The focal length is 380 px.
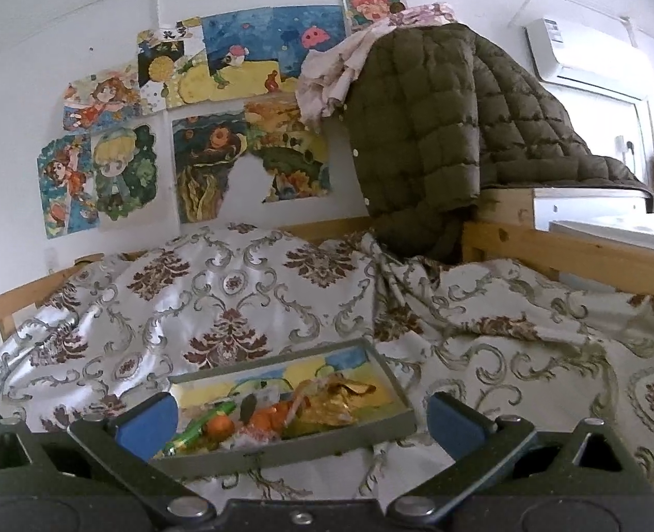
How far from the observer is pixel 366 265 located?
36.07 inches

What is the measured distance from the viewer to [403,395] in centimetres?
43.6

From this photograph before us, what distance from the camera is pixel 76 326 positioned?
73.2 centimetres

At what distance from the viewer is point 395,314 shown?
751mm

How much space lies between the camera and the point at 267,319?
776 millimetres

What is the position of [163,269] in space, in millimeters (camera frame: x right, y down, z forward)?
(-392, 4, 876)

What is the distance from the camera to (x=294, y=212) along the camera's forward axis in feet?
4.369

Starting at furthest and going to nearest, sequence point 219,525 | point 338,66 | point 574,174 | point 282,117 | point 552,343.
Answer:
point 282,117
point 338,66
point 574,174
point 552,343
point 219,525

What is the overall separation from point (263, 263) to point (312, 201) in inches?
19.52

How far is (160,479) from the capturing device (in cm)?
5.7

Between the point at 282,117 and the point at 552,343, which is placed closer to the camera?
the point at 552,343

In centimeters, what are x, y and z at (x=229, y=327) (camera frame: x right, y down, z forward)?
(-19.8, 12.3, 76.0)

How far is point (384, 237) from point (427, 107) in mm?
367

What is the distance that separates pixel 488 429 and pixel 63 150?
156.6 centimetres

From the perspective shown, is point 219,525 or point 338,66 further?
point 338,66

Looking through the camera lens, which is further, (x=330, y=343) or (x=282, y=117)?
(x=282, y=117)

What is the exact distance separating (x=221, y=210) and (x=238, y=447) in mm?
1029

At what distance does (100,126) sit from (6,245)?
2.057ft

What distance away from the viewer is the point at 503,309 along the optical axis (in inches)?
21.54

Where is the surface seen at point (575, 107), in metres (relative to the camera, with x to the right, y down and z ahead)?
(1.165, -0.766, 1.427)

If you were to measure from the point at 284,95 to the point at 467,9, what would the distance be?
903mm

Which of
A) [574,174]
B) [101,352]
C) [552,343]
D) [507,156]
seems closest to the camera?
[552,343]

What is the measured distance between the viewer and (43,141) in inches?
44.90
